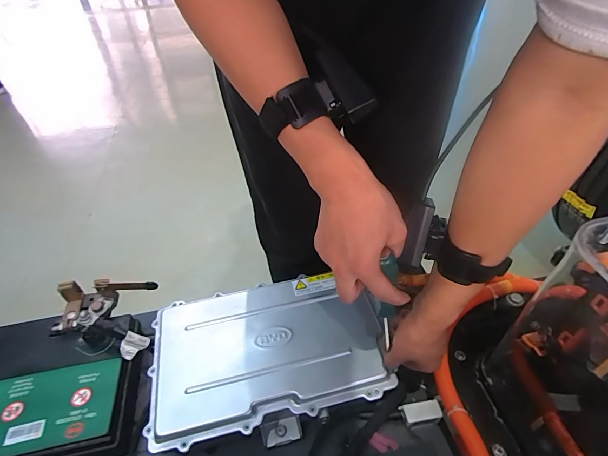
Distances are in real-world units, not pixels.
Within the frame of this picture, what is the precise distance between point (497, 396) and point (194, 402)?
0.39 meters

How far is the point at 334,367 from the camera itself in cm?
45.9

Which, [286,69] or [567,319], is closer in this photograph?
[286,69]

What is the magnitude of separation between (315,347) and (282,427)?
113 millimetres

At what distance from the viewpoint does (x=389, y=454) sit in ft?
1.38

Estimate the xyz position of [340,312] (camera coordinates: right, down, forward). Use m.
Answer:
(0.054, 0.125, 0.514)

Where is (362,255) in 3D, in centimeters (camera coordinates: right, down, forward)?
(5.2, 2.5, 31.1)

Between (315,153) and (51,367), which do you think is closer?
(315,153)

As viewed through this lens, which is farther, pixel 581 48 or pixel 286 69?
pixel 286 69

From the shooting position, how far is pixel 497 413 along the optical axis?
430mm

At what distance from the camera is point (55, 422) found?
1.425ft

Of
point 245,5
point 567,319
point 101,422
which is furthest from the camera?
point 101,422

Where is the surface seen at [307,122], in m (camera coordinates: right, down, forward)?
(0.003, -0.092, 0.303)

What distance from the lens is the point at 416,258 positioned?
361 millimetres

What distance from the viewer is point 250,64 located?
0.954ft

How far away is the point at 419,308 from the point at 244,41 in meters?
0.31

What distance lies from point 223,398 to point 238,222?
0.81 meters

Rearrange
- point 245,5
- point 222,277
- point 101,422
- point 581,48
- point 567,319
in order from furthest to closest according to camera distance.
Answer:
point 222,277 > point 101,422 > point 567,319 > point 245,5 > point 581,48

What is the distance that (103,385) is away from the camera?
46.6cm

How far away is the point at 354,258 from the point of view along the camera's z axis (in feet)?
1.03

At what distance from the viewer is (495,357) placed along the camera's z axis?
460mm

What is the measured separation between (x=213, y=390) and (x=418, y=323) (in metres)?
0.27

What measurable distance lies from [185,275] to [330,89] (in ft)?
3.07
